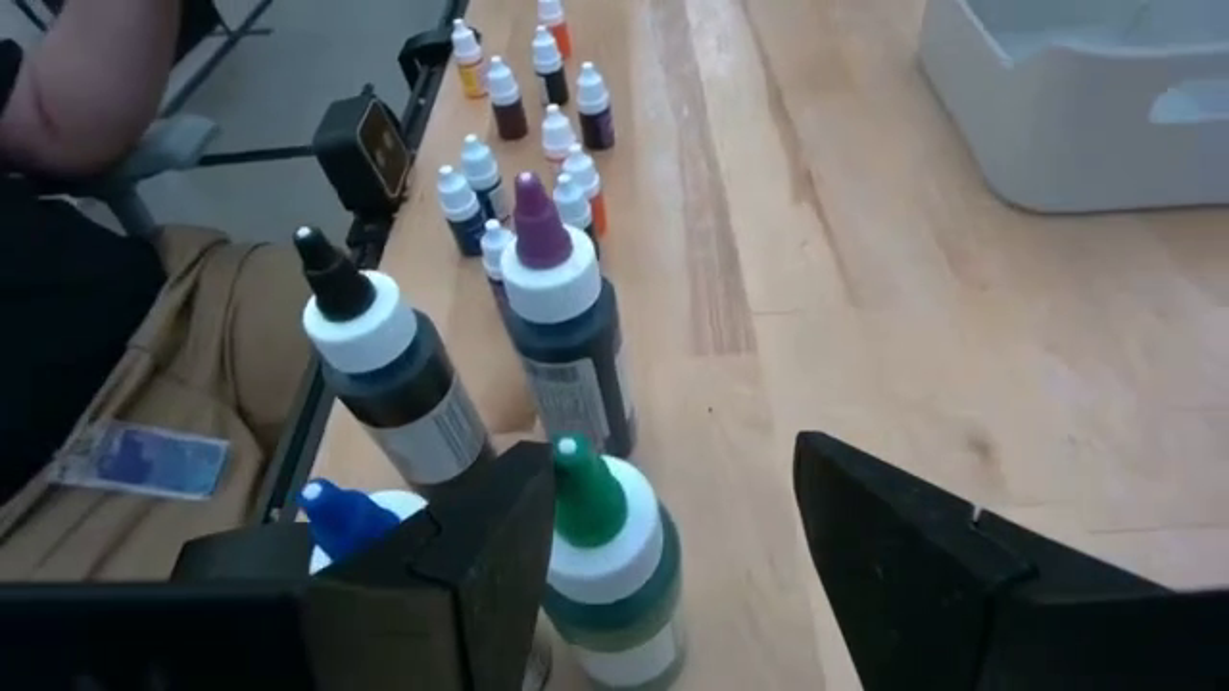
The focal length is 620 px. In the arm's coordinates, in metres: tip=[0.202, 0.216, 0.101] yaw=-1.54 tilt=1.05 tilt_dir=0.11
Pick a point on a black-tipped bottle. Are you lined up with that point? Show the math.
Black-tipped bottle: pixel (394, 375)
Where the gripper would land if it went straight down: (701, 632)
Offset right in the picture: about -0.079 m
Offset up in the picture: about 0.050 m
Picture right, in the arm's axes = (cos(yaw), sin(yaw)) = (cos(-1.54), sin(-1.54)) = (0.031, -1.000)
Picture up, in the arm's axes = (-sin(yaw), cos(yaw)) = (1.000, 0.031)
Move = offset right * picture right + offset up * picture up = -0.079 * (0.031, -1.000) + 0.050 * (1.000, 0.031) = (0.048, 0.081) m
Goal = tip + move = (0.202, 0.216) + (0.048, 0.081) = (0.250, 0.297) m
Length of the move = sqrt(0.048^2 + 0.081^2) = 0.094 m
Lined up (within 0.02 m)? 0.094 >= 0.02, so no
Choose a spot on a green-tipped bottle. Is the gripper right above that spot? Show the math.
Green-tipped bottle: pixel (605, 565)
Where the gripper would land if it went straight down: (701, 632)
Offset right in the picture: about -0.015 m
Offset up in the picture: about -0.012 m (measured parallel to the ground, though from here the point appears above the landing spot)
Picture right, in the arm's axes = (cos(yaw), sin(yaw)) = (cos(-1.54), sin(-1.54)) = (0.031, -1.000)
Picture up, in the arm's axes = (-sin(yaw), cos(yaw)) = (1.000, 0.031)
Move = offset right * picture right + offset up * picture up = -0.015 * (0.031, -1.000) + (-0.012) * (1.000, 0.031) = (-0.012, 0.015) m
Goal = tip + move = (0.202, 0.216) + (-0.012, 0.015) = (0.190, 0.231) m
Length of the move = sqrt((-0.012)^2 + 0.015^2) = 0.019 m
Lined up (within 0.02 m)? 0.019 < 0.02, so yes
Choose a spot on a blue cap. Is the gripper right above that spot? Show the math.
Blue cap: pixel (356, 517)
Where the gripper would land if it went straight down: (701, 632)
Offset right in the picture: about -0.057 m
Offset up in the picture: about -0.008 m (measured parallel to the ground, though from here the point appears above the landing spot)
Picture right, in the arm's axes = (cos(yaw), sin(yaw)) = (cos(-1.54), sin(-1.54)) = (0.031, -1.000)
Picture up, in the arm's axes = (-sin(yaw), cos(yaw)) = (1.000, 0.031)
Move = offset right * picture right + offset up * picture up = -0.057 * (0.031, -1.000) + (-0.008) * (1.000, 0.031) = (-0.010, 0.057) m
Goal = tip + move = (0.202, 0.216) + (-0.010, 0.057) = (0.192, 0.273) m
Length of the move = sqrt((-0.010)^2 + 0.057^2) = 0.058 m
Lined up (within 0.02 m)? 0.058 >= 0.02, so no
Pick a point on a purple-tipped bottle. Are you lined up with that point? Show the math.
Purple-tipped bottle: pixel (567, 346)
Where the gripper would land if it went straight down: (701, 632)
Offset right in the picture: about -0.031 m
Offset up in the picture: about 0.059 m
Picture right, in the arm's axes = (cos(yaw), sin(yaw)) = (cos(-1.54), sin(-1.54)) = (0.031, -1.000)
Picture up, in the arm's axes = (-sin(yaw), cos(yaw)) = (1.000, 0.031)
Move = offset right * picture right + offset up * picture up = -0.031 * (0.031, -1.000) + 0.059 * (1.000, 0.031) = (0.058, 0.033) m
Goal = tip + move = (0.202, 0.216) + (0.058, 0.033) = (0.260, 0.249) m
Length of the move = sqrt(0.058^2 + 0.033^2) = 0.067 m
Lined up (within 0.02 m)? 0.067 >= 0.02, so no
